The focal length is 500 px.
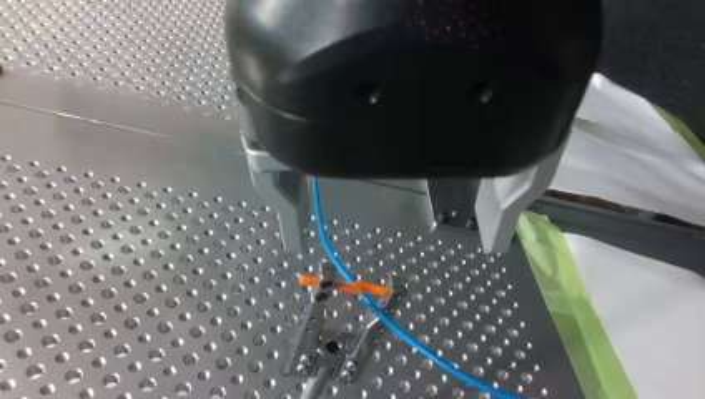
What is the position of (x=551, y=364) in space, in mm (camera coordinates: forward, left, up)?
(395, -150, -117)

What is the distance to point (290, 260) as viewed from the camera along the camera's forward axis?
15.58 inches

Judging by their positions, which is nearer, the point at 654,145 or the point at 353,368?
the point at 353,368

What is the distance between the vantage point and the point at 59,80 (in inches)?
18.82

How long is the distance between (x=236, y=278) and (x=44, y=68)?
30.5 centimetres

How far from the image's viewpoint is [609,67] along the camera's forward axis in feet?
3.21

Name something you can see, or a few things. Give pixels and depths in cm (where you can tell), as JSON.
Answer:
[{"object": "orange-tabbed fork clip", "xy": [346, 290], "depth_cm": 17.8}, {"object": "blue cable", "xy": [328, 250]}]

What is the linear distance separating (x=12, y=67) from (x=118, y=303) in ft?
0.97

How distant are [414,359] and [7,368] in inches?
9.83

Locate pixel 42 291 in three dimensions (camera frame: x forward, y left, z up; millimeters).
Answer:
(319, 199, -48)

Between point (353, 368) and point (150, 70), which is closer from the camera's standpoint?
point (353, 368)

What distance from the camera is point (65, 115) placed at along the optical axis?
445 millimetres

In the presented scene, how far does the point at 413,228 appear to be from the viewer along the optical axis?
18.43 inches

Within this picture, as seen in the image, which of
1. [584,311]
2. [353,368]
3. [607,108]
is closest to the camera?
[353,368]

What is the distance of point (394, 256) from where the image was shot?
1.420ft

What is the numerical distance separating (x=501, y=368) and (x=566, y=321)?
3.72 inches

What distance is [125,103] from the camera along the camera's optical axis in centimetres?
48.0

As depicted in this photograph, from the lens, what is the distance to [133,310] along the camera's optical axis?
0.33 m
